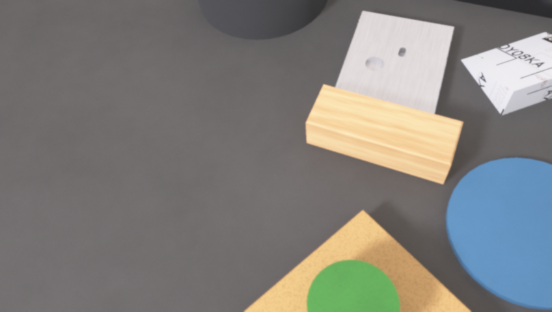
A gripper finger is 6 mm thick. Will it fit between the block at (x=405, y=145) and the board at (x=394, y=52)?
no
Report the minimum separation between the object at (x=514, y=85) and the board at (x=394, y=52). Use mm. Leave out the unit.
9
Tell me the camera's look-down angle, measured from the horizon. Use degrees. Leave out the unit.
58
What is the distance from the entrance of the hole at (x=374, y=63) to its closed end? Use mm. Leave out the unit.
3
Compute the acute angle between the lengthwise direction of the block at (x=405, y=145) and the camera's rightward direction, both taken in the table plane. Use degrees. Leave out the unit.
23
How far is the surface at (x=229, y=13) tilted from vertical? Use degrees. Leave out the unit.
0
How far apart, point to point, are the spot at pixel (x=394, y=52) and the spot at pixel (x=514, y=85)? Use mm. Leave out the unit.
76
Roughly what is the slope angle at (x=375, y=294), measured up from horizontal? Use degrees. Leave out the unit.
0
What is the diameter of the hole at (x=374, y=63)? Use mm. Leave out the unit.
12
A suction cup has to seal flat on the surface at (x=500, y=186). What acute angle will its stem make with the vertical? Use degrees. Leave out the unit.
0
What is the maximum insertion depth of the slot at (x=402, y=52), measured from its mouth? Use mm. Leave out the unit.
5
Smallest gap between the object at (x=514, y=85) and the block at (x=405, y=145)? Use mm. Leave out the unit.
37
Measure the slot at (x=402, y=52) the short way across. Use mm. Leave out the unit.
4
